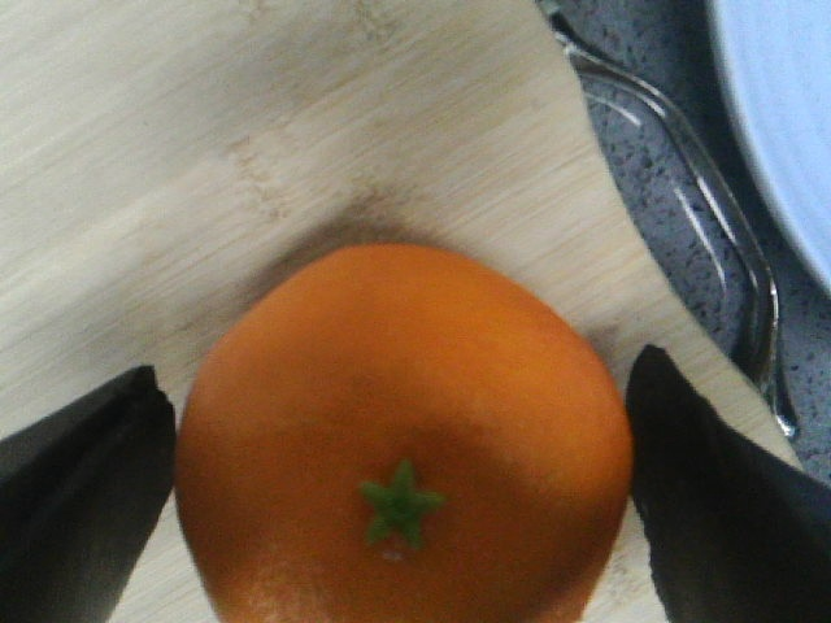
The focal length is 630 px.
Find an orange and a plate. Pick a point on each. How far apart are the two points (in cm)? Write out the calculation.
Orange: at (394, 360), depth: about 8.7 cm
Plate: at (771, 42), depth: about 13.9 cm
Difference across the image: about 10.2 cm
Depth difference = 13.9 - 8.7 = 5.2 cm
Distance = sqrt(difference across the image^2 + depth difference^2) = sqrt(10.2^2 + 5.2^2) = 11.4 cm
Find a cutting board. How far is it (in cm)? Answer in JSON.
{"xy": [198, 146], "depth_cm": 13.5}
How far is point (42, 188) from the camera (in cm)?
13.4
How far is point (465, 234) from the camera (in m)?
0.14
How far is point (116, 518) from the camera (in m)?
0.08
